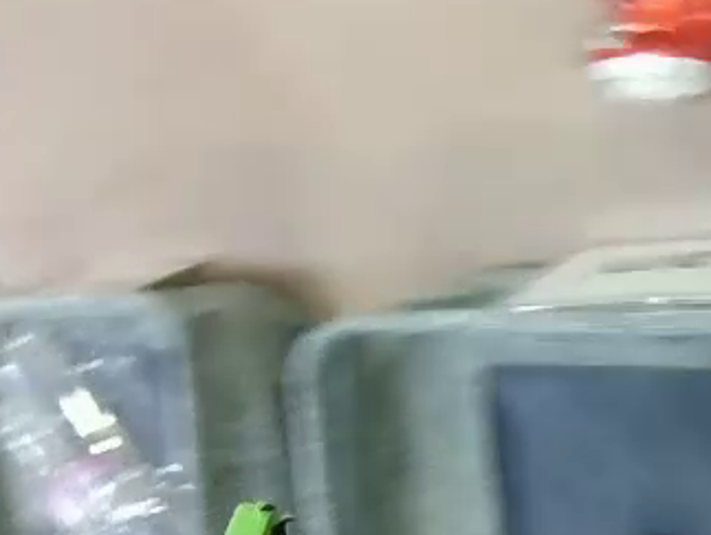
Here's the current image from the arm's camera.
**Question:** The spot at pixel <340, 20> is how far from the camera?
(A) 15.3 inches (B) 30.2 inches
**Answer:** A

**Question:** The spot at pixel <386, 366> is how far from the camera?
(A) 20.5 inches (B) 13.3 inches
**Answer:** B

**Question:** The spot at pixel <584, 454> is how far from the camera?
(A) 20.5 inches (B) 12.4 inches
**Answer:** B

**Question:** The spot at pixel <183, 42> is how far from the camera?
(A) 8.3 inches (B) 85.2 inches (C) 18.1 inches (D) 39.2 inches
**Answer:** C

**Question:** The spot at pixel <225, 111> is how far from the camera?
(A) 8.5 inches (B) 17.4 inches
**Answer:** B

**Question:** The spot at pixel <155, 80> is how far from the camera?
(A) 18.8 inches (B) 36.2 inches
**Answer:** A

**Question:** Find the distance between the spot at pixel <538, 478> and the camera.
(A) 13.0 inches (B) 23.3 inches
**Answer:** A

